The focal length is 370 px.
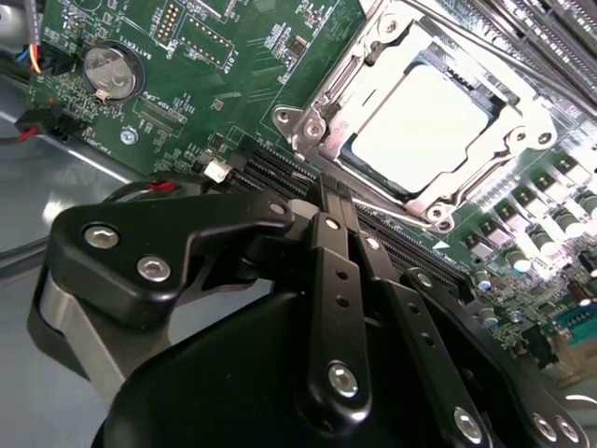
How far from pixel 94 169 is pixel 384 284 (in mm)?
138

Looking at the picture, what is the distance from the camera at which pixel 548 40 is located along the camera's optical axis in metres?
0.130

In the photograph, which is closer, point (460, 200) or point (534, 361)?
point (460, 200)

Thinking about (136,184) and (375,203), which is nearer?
(136,184)

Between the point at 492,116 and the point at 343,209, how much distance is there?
7.0 cm

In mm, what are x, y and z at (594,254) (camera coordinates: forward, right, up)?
(186, 151, -17)

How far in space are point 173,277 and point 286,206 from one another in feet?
0.175

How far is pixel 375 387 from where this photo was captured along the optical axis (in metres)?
0.074

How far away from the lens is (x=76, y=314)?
0.070 meters

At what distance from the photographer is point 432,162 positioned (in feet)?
0.506

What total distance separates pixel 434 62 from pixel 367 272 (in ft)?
0.275

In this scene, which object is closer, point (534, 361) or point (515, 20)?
point (515, 20)

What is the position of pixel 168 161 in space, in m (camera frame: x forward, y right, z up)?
(0.170, -0.060, 0.028)

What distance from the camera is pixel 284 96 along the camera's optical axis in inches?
5.90

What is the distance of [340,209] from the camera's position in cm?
13.8

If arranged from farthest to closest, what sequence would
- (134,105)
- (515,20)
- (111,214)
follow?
(134,105) → (515,20) → (111,214)

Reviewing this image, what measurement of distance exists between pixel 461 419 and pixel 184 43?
14.7cm

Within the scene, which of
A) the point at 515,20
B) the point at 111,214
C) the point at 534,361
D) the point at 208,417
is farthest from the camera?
the point at 534,361

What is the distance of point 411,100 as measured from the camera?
139mm

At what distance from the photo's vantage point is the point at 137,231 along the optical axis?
7.9cm

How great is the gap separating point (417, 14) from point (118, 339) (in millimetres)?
134

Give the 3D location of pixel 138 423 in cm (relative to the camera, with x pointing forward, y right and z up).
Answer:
(5.1, -2.2, -2.8)

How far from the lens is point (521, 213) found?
0.171 metres
